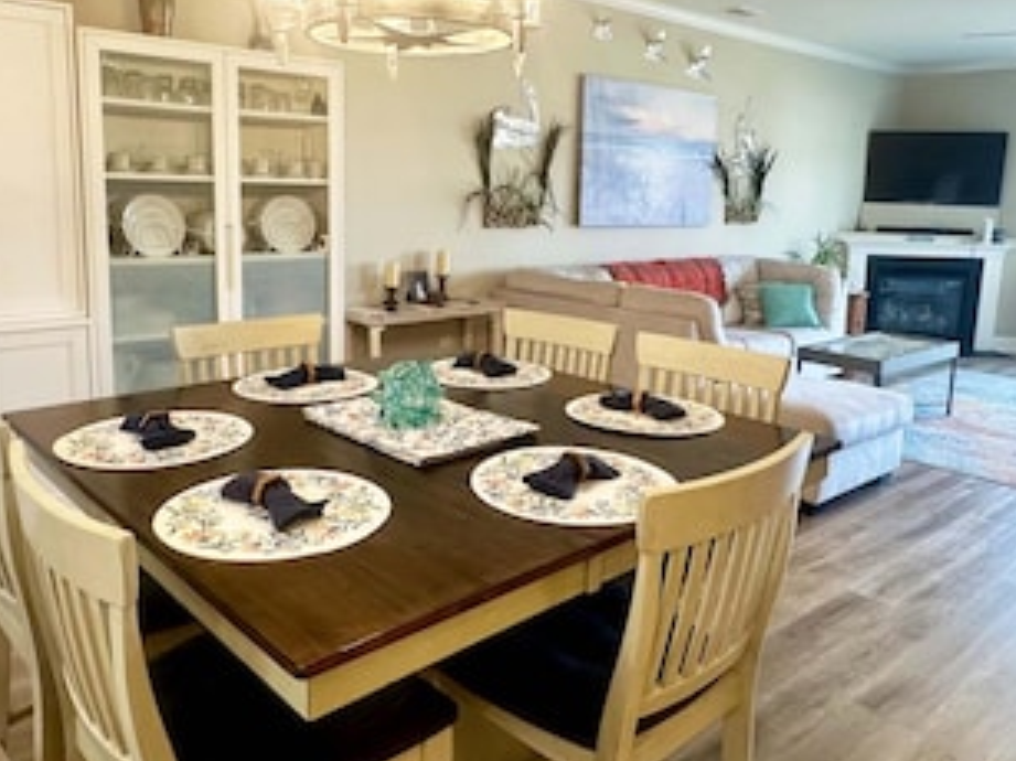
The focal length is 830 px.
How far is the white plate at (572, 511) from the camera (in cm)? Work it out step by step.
Edge pixels: (469, 477), (676, 484)
Physical size: about 39.6 cm
Size in pixels = sqrt((676 - 469)^2 + (484 - 477)^2) = 207 px
Distance = focal length * physical size / size in pixels = 830 * 39.6 / 207 = 158.8 cm
